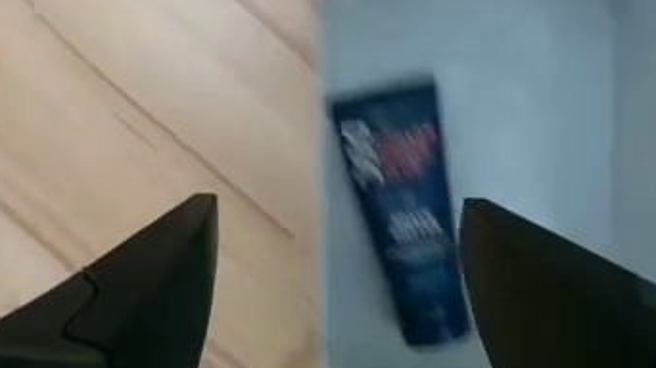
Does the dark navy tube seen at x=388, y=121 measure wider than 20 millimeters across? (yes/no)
yes
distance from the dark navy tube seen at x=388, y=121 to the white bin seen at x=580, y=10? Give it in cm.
9.4 centimeters
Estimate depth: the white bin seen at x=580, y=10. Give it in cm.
26.2 centimeters
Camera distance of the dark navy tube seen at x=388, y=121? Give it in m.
0.256 meters
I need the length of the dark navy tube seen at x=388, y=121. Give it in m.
0.106 meters
